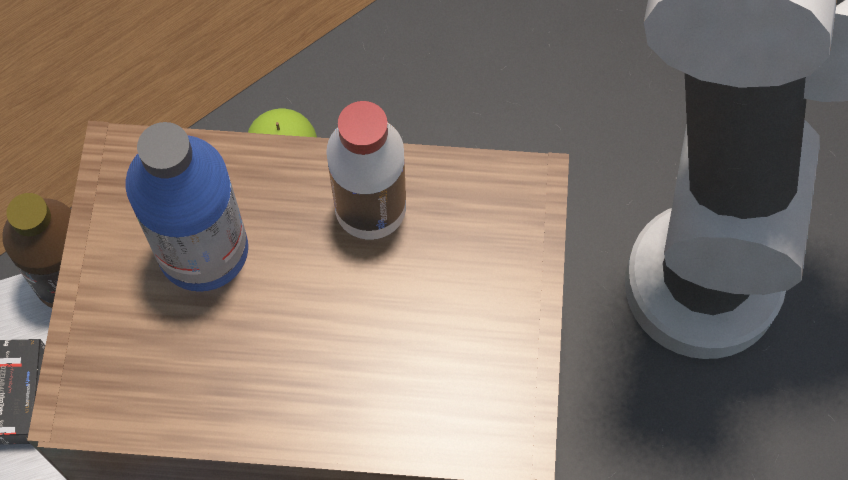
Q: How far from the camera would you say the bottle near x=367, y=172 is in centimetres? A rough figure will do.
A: 89 cm
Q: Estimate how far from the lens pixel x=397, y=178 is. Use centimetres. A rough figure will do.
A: 91 cm
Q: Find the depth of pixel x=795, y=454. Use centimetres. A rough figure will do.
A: 114 cm
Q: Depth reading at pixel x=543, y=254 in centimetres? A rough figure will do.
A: 97 cm
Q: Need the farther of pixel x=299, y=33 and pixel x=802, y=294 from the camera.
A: pixel x=299, y=33
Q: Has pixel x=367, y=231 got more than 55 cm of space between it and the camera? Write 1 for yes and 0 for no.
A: 1
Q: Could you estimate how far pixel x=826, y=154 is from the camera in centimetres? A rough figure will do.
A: 124 cm
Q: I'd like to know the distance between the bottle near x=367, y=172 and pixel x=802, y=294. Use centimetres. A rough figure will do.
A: 47 cm
